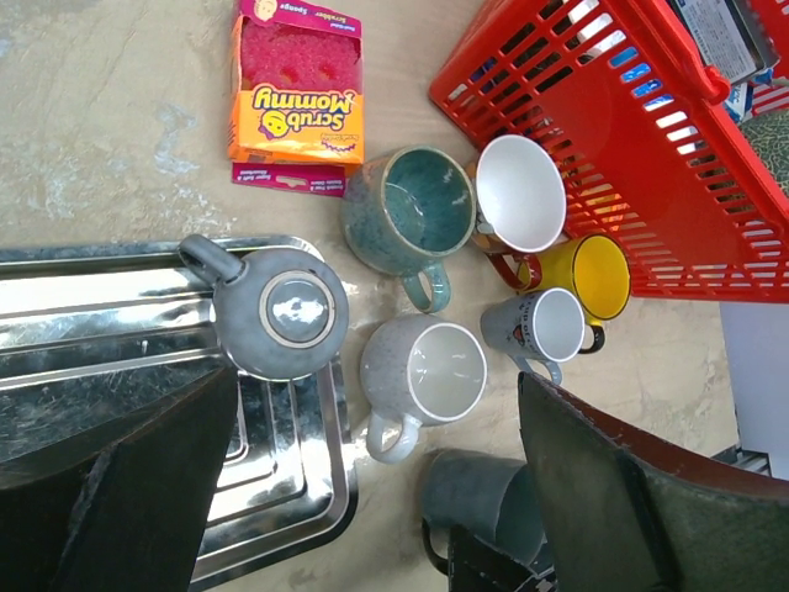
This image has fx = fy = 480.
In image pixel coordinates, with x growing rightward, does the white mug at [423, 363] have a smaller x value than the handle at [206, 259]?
no
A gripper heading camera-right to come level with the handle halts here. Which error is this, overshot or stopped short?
overshot
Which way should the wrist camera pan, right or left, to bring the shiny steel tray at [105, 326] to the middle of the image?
left
